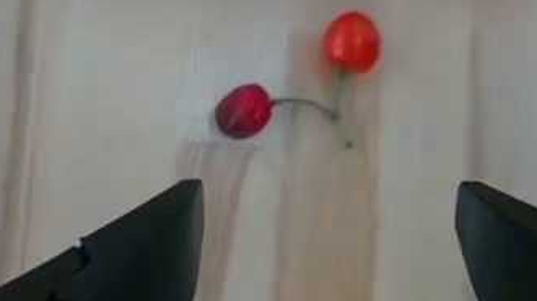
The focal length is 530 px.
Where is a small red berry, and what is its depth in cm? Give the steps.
Position in the image: (241, 111)
Opposite edges: (215, 110), (270, 110)
Size in pixels = 270 - 215 = 55 px
Real size ≈ 2.1 cm
Depth = focal length × real size / size in pixels = 530 × 2.1 / 55 = 20.2 cm
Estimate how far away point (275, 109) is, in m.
0.217
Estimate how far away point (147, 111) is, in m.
0.204
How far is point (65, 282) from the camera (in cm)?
6.4
